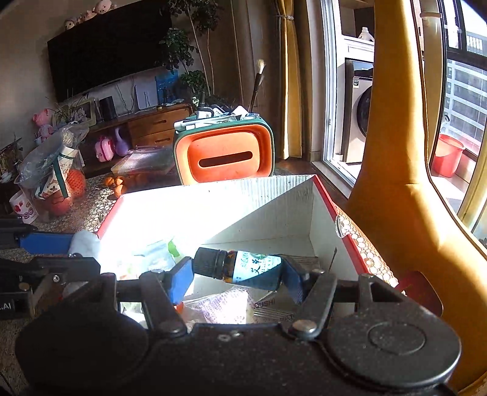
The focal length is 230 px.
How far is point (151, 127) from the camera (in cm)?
155.9
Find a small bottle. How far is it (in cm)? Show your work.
Pixel: (244, 268)
Endpoints: (234, 284), (239, 250)
Apparent span = sqrt((239 - 234)^2 + (284 - 250)^2) = 34 px
Real span: about 2.0 cm
Distance from the camera = focal length * real span / apparent span = 230 * 2.0 / 34 = 13.5 cm
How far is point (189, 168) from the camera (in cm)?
41.0
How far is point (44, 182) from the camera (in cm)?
42.5
